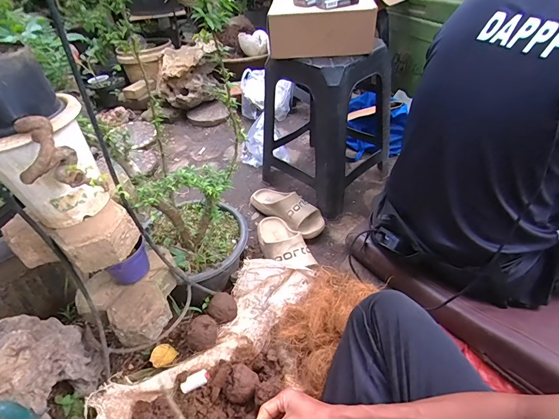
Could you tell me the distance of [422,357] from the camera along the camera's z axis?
0.50 meters

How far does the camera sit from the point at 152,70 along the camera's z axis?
1.95 metres

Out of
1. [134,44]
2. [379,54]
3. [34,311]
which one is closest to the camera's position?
[34,311]

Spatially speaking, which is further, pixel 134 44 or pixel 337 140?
pixel 134 44

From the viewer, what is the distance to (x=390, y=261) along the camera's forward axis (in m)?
0.80

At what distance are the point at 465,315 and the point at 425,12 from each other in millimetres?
1128

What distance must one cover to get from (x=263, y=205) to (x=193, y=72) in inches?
37.77

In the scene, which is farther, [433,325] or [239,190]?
[239,190]

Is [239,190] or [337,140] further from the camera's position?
[239,190]

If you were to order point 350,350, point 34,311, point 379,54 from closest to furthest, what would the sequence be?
point 350,350, point 34,311, point 379,54

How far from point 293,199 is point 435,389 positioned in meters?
0.65

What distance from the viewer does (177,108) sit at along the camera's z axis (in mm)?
1697

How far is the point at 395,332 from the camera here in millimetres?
525

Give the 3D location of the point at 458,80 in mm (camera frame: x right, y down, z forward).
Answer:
(378, -272, 701)

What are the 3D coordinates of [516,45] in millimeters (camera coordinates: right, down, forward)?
(365, -252, 511)

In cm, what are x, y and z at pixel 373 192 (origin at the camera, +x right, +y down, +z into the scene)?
(32.4, -5.9, 113.7)

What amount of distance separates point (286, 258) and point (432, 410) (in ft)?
1.58

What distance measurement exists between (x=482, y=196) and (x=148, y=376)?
2.409 ft

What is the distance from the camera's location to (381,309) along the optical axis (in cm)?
55.3

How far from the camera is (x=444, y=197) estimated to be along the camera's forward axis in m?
0.65

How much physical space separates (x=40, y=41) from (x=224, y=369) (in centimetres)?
168.7

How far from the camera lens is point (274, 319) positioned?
2.412 feet

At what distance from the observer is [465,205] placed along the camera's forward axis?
61.9cm
